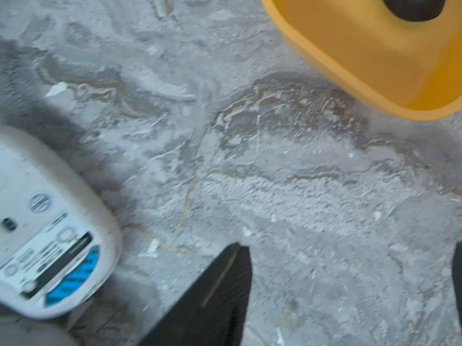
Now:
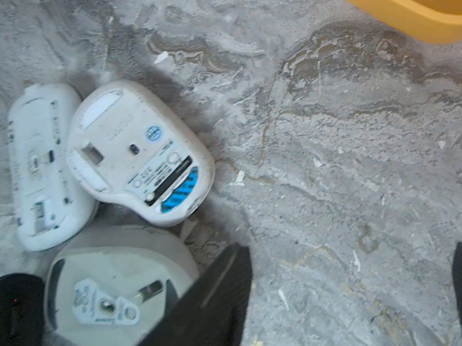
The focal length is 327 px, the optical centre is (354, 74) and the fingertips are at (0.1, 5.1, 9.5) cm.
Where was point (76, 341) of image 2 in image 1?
out of view
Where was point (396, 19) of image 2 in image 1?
[349, 90]
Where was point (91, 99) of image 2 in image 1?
out of view
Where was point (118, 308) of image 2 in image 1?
out of view
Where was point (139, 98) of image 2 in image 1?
[21, 155]
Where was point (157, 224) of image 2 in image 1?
[37, 318]
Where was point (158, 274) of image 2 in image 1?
out of view
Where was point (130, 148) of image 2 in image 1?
[3, 223]
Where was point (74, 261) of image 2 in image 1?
out of view
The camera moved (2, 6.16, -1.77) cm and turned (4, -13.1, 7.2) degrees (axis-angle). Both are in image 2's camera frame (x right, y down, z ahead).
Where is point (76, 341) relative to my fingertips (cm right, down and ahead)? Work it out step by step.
Match in image 1: out of view, so can't triangulate
Estimated depth: about 19.4 cm
Right of the camera: about -16.5 cm
Down from the camera: about 14.9 cm
From the fingertips = (right, down, depth) - fingertips = (-16.5, 14.9, 19.4) - (0.1, 5.1, 9.5) = (-16.6, 9.8, 9.9) cm
Between the fingers? no
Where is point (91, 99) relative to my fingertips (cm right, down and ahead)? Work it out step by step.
Match in image 1: out of view, so can't triangulate
Estimated depth: about 23.3 cm
Right of the camera = (x - centre x) * depth / focal length = (91 - 354) * 23.3 / 327 = -18.7 cm
Down from the camera = (y - centre y) * depth / focal length = (99 - 74) * 23.3 / 327 = 1.8 cm
From the fingertips = (right, down, depth) - fingertips = (-18.7, 1.8, 23.3) - (0.1, 5.1, 9.5) = (-18.8, -3.3, 13.8) cm
Between the fingers? no
